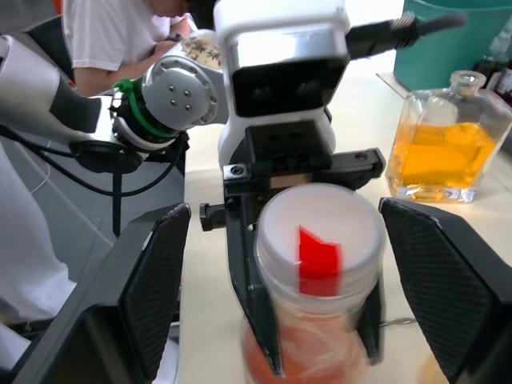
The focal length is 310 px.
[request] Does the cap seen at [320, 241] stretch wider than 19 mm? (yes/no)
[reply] yes
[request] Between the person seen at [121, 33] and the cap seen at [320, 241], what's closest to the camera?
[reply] the cap
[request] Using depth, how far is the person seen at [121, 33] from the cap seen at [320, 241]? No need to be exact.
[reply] 954 mm
